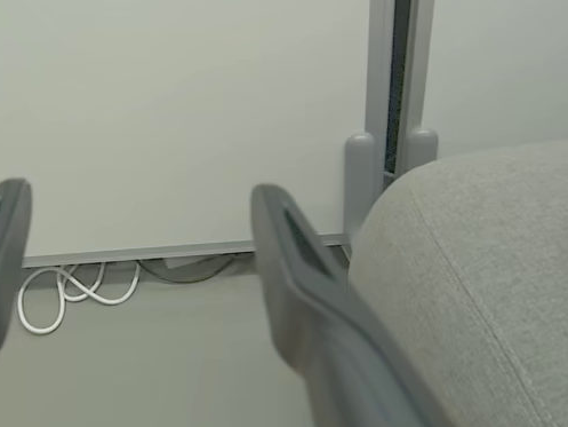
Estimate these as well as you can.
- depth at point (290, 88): 753 mm.
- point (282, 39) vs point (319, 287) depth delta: 634 mm.
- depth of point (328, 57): 739 mm.
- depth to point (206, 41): 700 mm.
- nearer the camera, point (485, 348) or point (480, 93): Point (485, 348).
